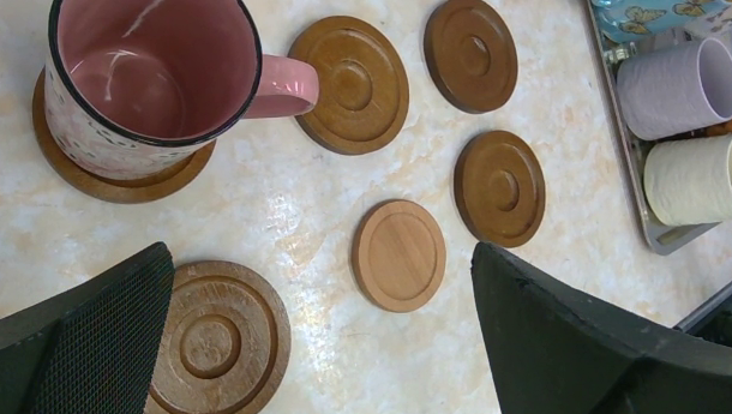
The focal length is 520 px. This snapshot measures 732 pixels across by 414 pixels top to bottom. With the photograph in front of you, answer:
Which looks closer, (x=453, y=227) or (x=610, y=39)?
(x=453, y=227)

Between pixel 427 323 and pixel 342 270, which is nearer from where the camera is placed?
pixel 342 270

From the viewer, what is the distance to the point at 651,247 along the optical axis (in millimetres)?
630

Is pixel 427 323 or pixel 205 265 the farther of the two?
pixel 427 323

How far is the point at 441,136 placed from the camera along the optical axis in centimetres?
46.2

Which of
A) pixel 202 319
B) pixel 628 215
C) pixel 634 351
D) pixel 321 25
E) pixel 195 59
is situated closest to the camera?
pixel 634 351

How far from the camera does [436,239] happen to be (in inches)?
17.39

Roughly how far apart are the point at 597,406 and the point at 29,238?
299mm

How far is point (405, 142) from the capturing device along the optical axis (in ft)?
1.441

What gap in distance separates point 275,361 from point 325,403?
0.190 ft

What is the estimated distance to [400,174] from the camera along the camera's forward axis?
433 millimetres

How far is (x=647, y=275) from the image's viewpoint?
62.7 cm

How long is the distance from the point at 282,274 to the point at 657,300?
0.481 m

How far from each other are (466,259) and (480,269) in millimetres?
330

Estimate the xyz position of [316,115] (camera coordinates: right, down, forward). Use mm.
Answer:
(-38, -68, 382)

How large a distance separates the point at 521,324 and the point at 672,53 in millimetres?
568

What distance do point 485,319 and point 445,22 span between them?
0.376 m

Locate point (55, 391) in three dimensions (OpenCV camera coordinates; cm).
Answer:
(-5.0, 3.0, 8.0)

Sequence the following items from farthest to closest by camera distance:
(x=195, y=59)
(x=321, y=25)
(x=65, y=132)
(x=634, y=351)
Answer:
(x=321, y=25) > (x=195, y=59) > (x=65, y=132) > (x=634, y=351)

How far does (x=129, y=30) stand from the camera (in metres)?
0.274

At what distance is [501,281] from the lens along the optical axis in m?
0.129

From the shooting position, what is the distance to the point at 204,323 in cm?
32.7

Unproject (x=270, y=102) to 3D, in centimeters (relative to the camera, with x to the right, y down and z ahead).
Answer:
(-4.8, -5.2, 25.3)
